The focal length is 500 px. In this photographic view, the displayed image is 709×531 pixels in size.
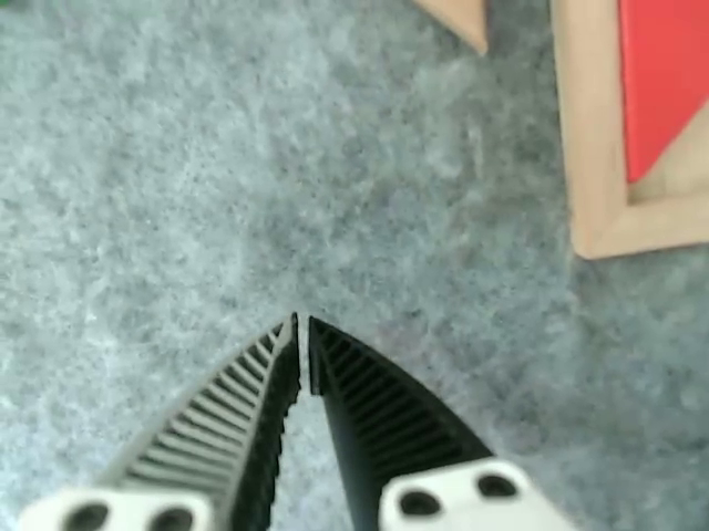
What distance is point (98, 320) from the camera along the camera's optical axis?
0.136 meters

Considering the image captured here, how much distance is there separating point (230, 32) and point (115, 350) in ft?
0.288

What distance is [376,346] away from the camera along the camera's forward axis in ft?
0.439

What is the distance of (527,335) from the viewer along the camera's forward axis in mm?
130

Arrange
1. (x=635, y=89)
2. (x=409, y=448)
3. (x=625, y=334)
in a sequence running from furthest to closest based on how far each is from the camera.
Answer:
(x=625, y=334) > (x=635, y=89) > (x=409, y=448)

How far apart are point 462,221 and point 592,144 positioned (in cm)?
3.3

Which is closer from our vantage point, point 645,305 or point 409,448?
point 409,448

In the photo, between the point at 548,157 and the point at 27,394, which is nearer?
the point at 548,157

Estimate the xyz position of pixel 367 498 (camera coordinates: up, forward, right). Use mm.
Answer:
(-37, 79, 4)

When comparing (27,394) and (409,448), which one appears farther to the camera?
(27,394)

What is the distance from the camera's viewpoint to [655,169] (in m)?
0.113

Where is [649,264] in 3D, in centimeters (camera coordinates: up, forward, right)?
(-0.1, 12.2, 7.4)

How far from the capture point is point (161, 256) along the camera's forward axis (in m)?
0.130

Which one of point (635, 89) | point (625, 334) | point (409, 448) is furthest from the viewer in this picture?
point (625, 334)

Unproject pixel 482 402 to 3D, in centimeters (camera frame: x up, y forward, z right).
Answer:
(-3.8, 13.6, 3.7)

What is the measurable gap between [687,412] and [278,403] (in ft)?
0.358

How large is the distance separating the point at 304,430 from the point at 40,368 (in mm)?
75

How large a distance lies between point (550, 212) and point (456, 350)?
0.042 meters

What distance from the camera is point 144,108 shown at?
120 mm

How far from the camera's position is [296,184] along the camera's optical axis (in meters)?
0.124

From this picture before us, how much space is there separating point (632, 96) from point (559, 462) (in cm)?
9.6

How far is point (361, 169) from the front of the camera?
0.122 m

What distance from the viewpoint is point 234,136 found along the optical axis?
121 mm
